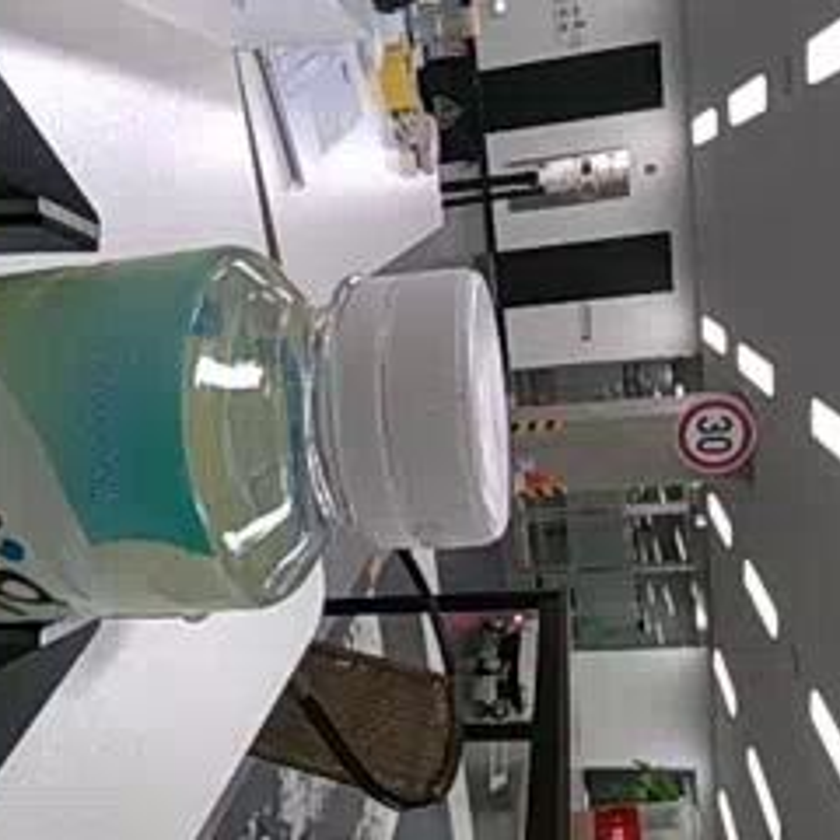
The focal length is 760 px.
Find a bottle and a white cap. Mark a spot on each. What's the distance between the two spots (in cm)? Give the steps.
Bottle: pixel (99, 439), depth: about 12.1 cm
White cap: pixel (421, 442), depth: about 12.9 cm
Difference in the image plane: about 5.2 cm
Depth difference = 12.9 - 12.1 = 0.8 cm
Straight-line distance = sqrt(difference in the image plane^2 + depth difference^2) = sqrt(5.2^2 + 0.8^2) = 5.3 cm
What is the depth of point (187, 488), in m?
0.120
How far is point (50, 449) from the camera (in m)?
0.123
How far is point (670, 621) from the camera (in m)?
8.465
